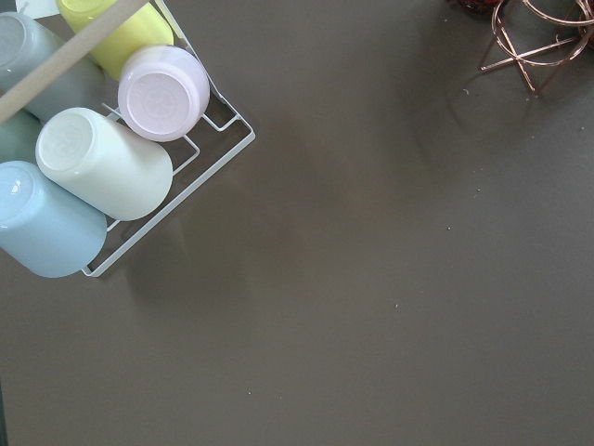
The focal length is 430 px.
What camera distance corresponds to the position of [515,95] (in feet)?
1.454

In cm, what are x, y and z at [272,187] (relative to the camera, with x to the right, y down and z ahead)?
(-2.6, -4.0, 45.3)

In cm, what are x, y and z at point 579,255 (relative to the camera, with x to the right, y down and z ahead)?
(26.4, 2.8, 40.3)

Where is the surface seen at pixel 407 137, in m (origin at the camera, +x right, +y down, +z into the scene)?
(0.114, -0.091, 0.447)

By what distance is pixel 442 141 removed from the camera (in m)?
0.442

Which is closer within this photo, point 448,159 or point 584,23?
point 584,23

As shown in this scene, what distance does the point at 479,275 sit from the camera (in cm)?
41.1

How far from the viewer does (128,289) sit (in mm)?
449

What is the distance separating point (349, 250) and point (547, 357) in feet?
0.661

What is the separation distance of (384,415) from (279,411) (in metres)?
0.097

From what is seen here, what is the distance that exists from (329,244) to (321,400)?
148 millimetres

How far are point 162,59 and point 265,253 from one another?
20.5 cm

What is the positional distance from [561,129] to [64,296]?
0.538 metres

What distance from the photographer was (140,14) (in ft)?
1.168

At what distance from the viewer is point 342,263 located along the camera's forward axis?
0.429 metres

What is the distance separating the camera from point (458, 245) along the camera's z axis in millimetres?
419

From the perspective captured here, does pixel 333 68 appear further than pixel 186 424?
Yes

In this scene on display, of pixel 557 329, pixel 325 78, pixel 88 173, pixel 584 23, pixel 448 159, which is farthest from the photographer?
pixel 325 78

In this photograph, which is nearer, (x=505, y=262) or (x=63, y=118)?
(x=63, y=118)

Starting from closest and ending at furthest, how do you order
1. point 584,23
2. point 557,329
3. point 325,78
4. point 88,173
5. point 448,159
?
point 88,173 → point 584,23 → point 557,329 → point 448,159 → point 325,78

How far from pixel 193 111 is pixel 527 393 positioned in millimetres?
372

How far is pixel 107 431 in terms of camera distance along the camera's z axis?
42.2 cm

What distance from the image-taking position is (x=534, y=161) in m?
0.427
